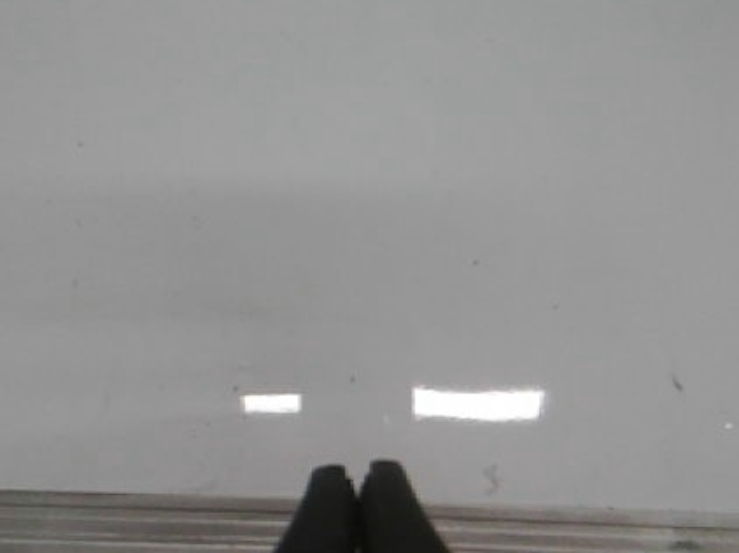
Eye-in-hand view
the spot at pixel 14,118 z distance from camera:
16.7 cm.
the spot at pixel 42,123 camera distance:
16.7 cm.
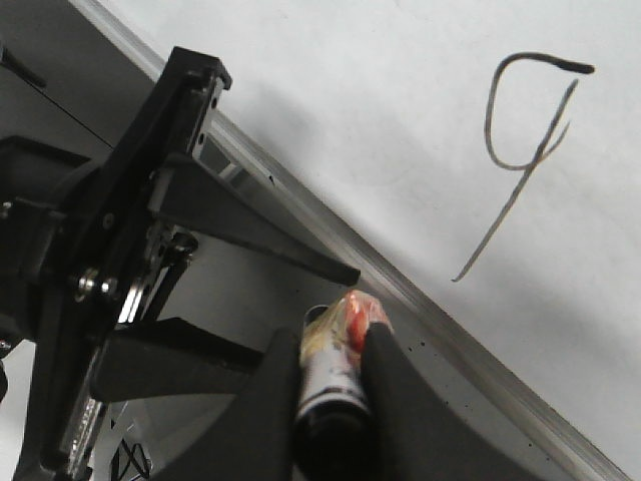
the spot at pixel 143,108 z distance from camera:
17.8 cm.
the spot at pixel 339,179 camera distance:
26.5 cm.
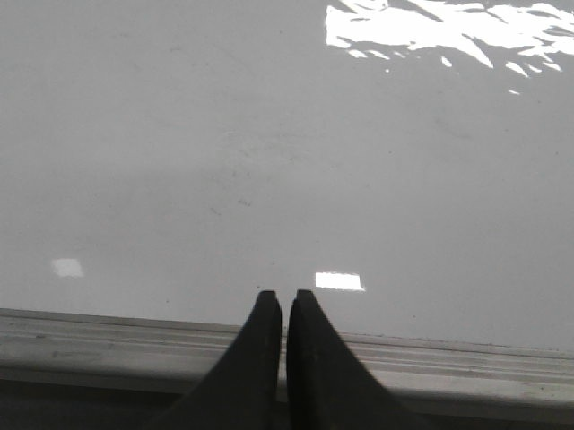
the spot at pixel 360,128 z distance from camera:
19.5 cm.
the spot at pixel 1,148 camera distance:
18.5 cm.
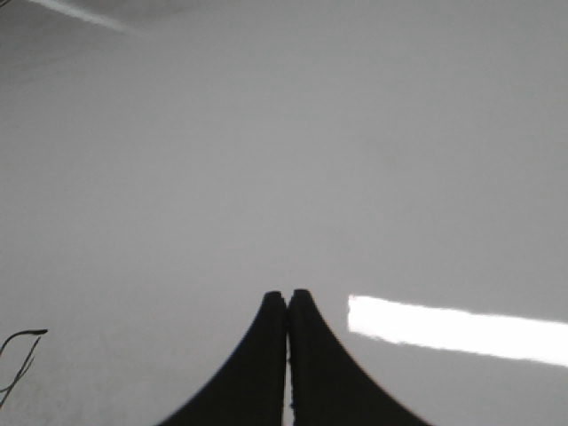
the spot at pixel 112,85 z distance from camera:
44.1 cm.
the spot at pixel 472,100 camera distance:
32.2 cm.
